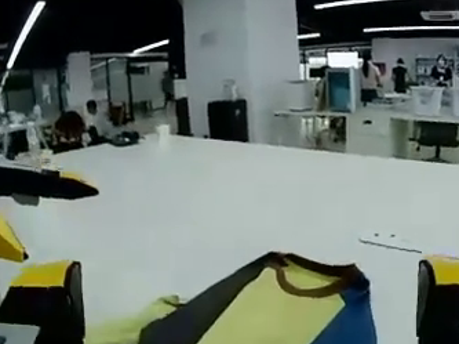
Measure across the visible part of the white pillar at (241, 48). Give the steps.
Actual span: about 142.0 cm
Endpoints: (185, 54), (298, 44)
Span in the image = sqrt((298 - 185)^2 + (54 - 44)^2) = 113 px
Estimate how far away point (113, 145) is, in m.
1.65
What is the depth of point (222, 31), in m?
3.11
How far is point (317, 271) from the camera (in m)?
0.42
